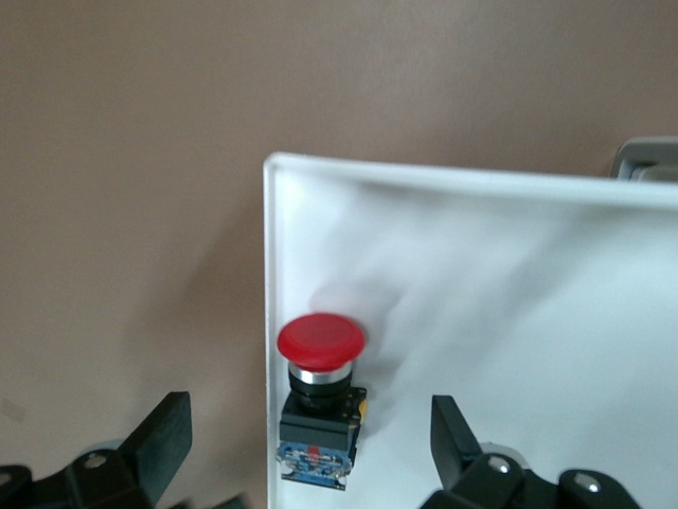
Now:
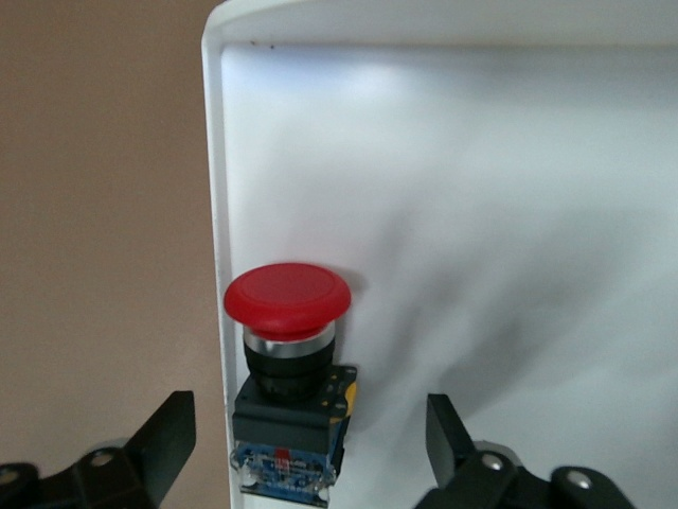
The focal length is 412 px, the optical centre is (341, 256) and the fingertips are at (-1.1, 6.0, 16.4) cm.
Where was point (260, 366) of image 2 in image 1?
[300, 389]
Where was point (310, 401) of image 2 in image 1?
[334, 413]
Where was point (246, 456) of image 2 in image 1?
[287, 452]
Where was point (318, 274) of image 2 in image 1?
[342, 324]
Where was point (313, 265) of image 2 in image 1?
[339, 317]
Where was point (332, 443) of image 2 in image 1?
[349, 443]
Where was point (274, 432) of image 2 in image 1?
[308, 435]
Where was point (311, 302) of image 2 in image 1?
[338, 346]
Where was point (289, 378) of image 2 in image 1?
[322, 397]
